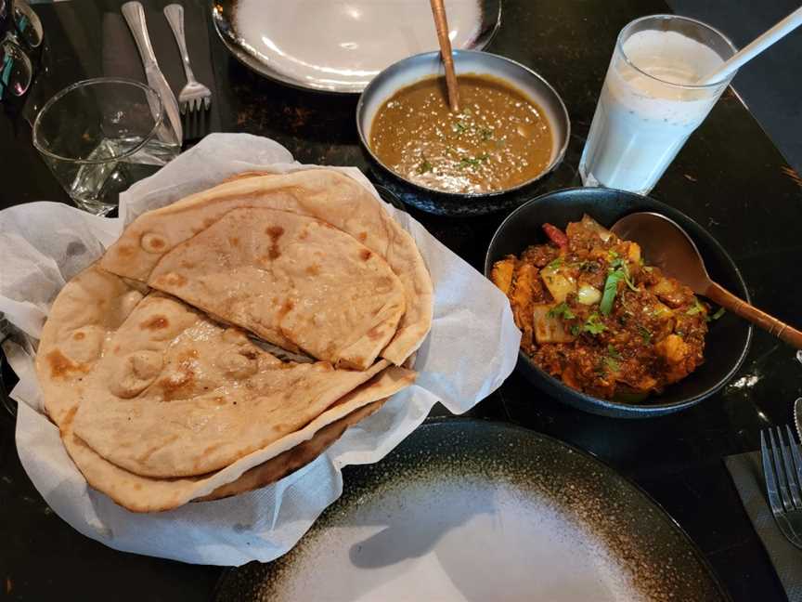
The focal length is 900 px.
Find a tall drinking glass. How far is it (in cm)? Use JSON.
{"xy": [652, 100], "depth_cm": 59.3}
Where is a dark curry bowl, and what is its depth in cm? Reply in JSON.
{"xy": [607, 214], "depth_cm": 61.0}
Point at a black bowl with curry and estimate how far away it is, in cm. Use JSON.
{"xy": [613, 307], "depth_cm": 56.0}
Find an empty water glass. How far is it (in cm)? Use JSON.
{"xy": [104, 138], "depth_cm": 65.4}
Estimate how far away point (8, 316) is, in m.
0.51
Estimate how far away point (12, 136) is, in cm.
66.8
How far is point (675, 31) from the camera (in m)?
0.62
